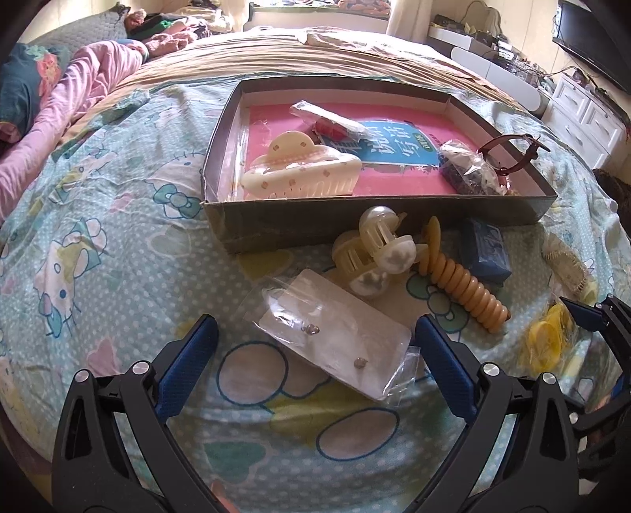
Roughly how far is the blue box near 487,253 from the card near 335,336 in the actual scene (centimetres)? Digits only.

10

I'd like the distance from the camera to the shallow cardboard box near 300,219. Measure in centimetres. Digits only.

12

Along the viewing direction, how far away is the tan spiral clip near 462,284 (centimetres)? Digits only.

11

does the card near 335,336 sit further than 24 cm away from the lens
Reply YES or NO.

NO.

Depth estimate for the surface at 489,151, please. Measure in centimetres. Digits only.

23

